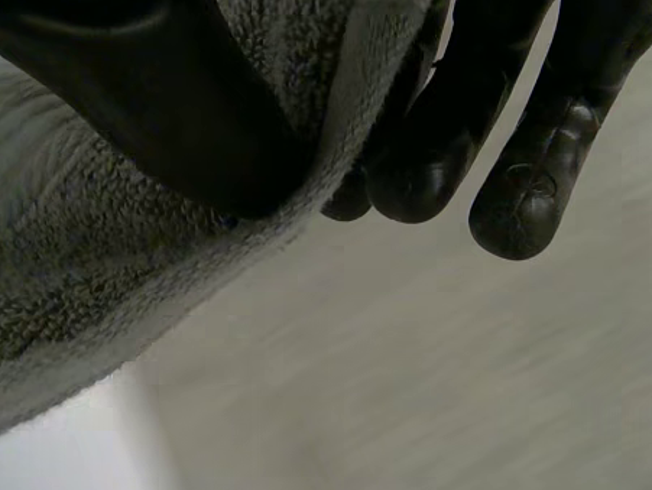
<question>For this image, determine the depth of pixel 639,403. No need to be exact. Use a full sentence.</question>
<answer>From the viewpoint of this photo, pixel 639,403 is 0.47 m away.</answer>
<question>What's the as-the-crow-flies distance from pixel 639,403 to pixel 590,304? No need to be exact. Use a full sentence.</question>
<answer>From pixel 639,403 to pixel 590,304 it is 0.09 m.</answer>
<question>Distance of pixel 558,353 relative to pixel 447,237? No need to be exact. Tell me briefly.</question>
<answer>Straight-line distance, pixel 447,237 to pixel 558,353: 0.14 m.</answer>
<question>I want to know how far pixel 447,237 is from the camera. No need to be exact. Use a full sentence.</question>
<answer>The photo places pixel 447,237 at a depth of 0.53 m.</answer>
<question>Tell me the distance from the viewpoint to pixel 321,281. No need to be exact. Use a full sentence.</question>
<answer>The camera sees pixel 321,281 at a depth of 0.56 m.</answer>
